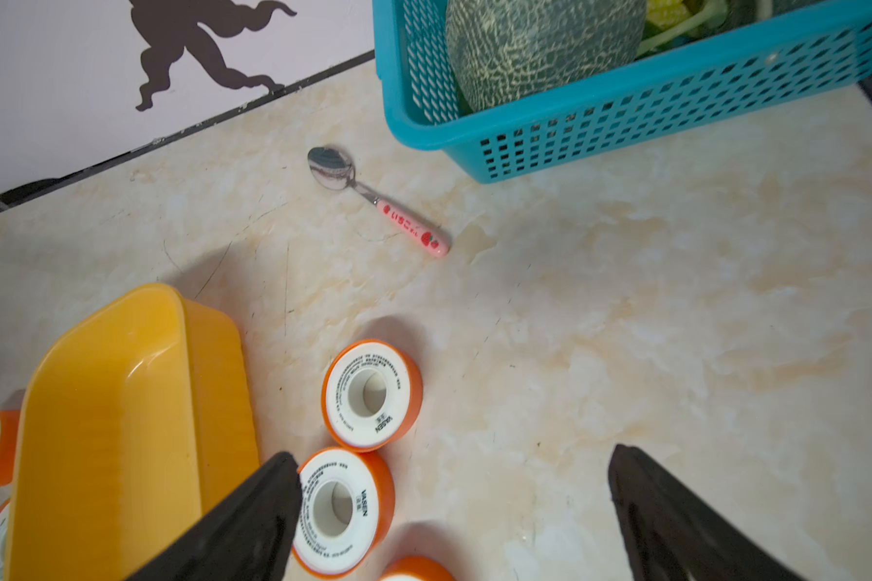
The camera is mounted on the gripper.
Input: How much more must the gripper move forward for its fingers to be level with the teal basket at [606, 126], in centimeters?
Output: 18 cm
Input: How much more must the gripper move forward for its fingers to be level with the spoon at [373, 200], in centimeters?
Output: 25 cm
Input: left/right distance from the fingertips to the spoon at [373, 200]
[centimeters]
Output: left by 8 cm
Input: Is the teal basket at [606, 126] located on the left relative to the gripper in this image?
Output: no
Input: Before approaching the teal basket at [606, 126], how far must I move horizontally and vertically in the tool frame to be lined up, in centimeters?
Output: right by 10 cm / up by 8 cm
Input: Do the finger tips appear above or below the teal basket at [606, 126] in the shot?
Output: below
